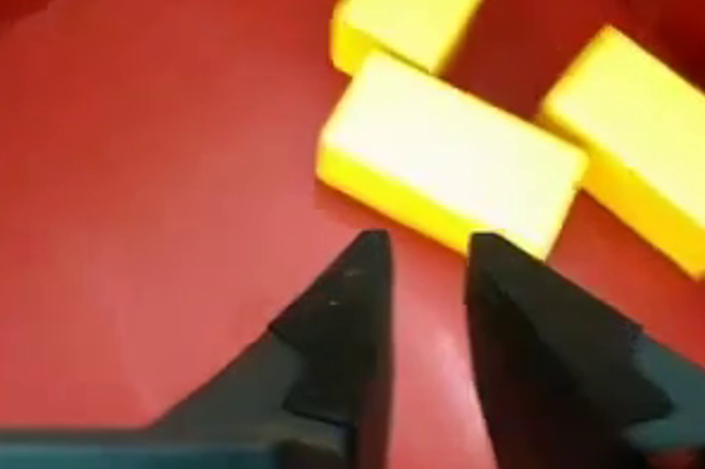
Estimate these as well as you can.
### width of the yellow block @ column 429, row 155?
Approx. 3.8 cm

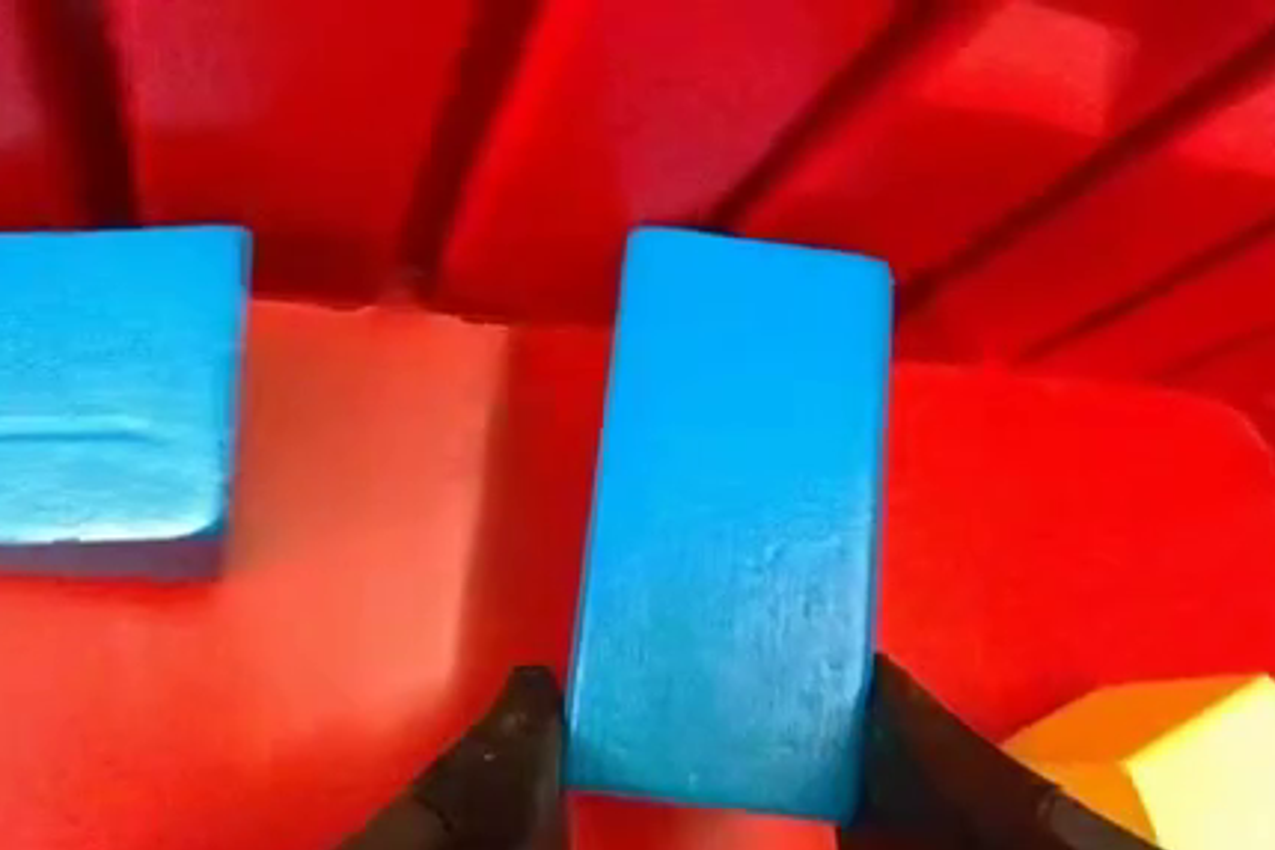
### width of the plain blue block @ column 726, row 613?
Approx. 2.8 cm

